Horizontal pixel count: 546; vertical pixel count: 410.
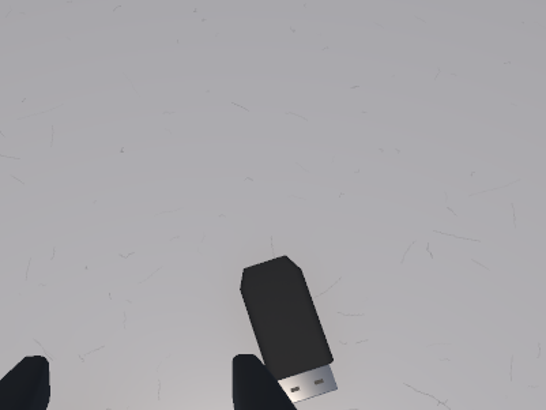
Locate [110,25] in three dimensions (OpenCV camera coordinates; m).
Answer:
(-0.062, -0.069, 0.272)

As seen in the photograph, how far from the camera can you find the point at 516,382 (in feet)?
0.816

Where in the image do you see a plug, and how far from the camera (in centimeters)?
(287, 328), 24.0 centimeters

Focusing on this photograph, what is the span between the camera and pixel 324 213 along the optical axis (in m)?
0.259

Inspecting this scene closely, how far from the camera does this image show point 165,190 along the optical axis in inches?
10.21

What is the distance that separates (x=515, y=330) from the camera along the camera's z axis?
252mm

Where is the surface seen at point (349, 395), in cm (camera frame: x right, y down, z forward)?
(2.4, 6.1, 24.7)

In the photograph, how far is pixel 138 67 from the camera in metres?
0.269

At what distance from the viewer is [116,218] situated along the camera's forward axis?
0.843ft

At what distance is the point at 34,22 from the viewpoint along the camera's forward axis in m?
0.272

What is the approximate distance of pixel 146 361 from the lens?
247mm
